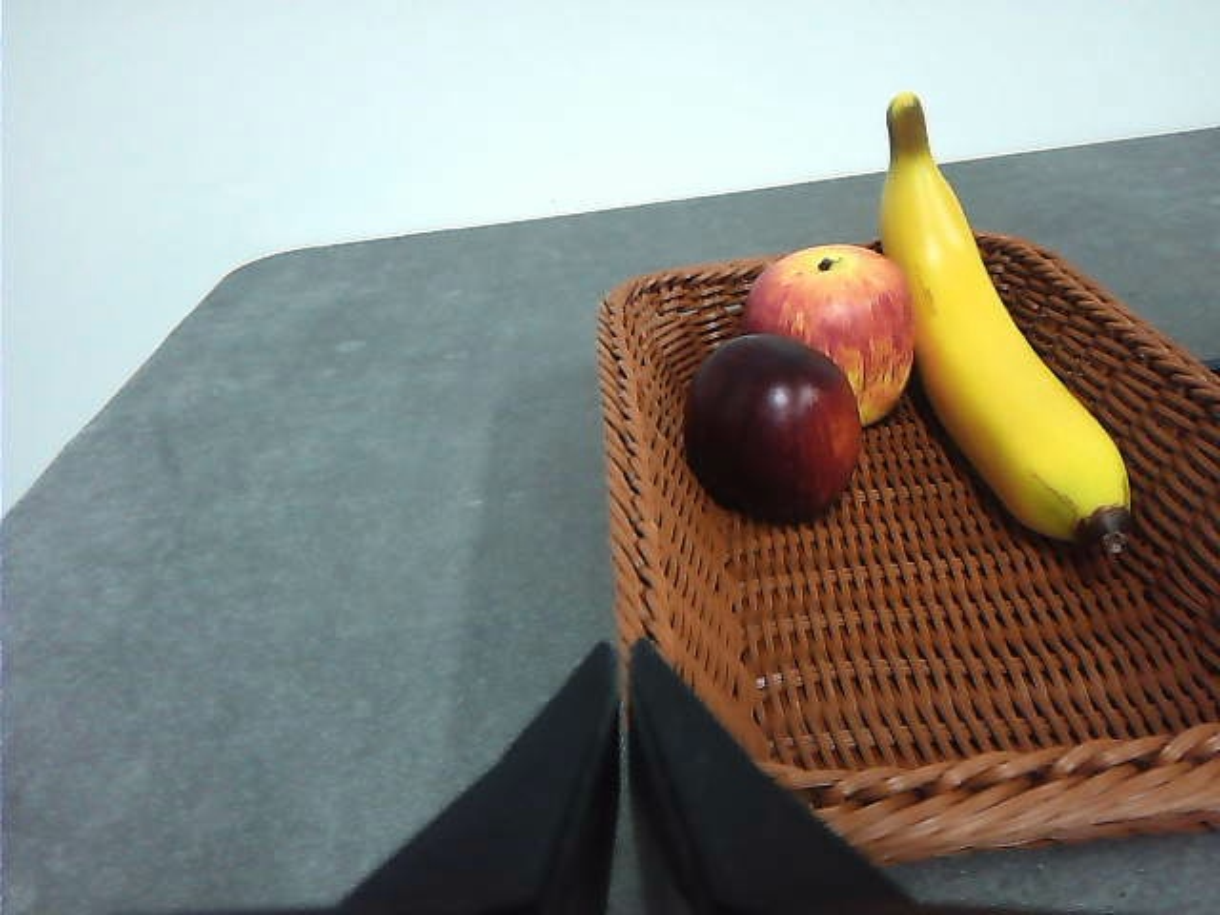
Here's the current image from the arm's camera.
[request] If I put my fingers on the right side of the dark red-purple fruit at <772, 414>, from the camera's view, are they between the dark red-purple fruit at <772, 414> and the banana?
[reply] Yes.
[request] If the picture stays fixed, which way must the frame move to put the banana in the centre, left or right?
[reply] Right.
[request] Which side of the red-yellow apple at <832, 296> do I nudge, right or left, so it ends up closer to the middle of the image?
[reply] Right.
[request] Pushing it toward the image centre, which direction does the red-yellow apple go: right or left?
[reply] Left.
